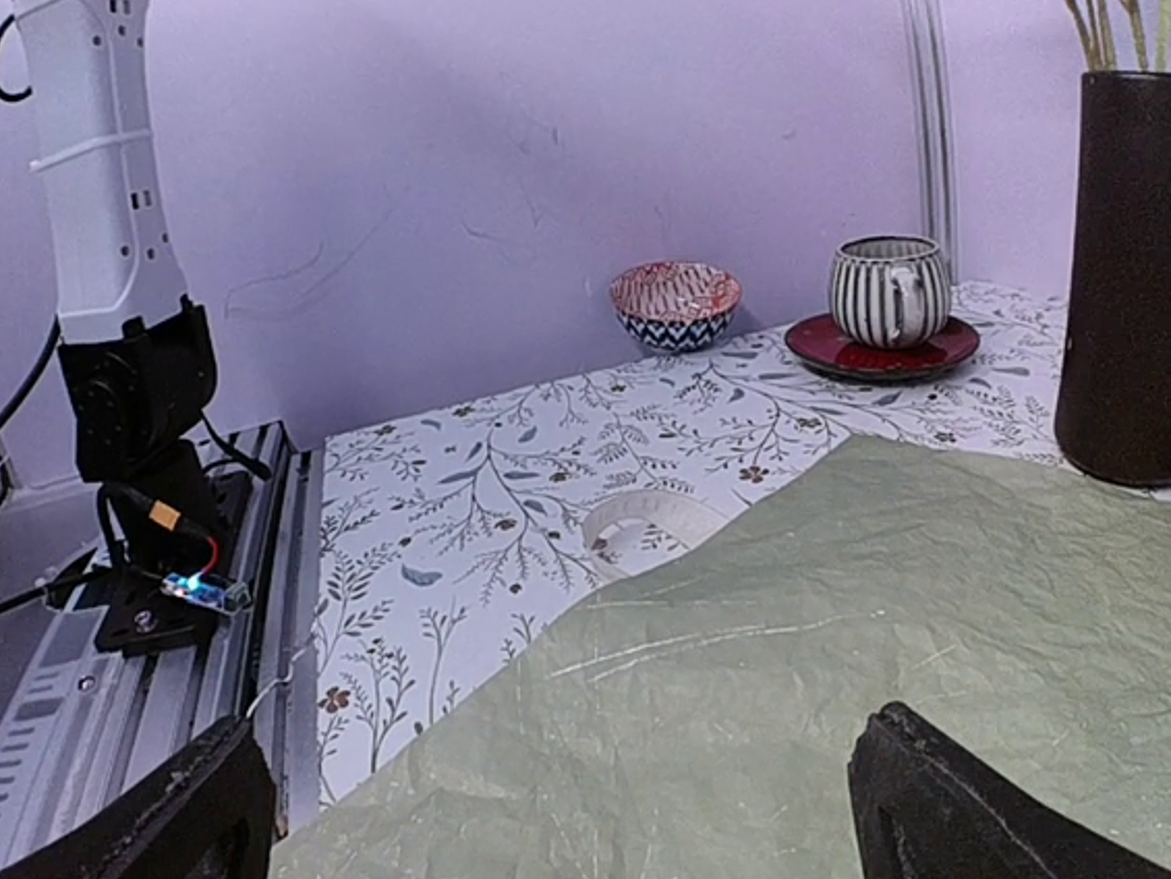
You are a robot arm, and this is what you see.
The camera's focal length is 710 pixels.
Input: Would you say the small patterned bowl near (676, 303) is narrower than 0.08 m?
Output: nope
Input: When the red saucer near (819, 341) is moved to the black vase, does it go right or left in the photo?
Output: right
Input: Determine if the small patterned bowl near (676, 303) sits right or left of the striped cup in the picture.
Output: left
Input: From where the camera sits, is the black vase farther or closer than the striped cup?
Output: closer
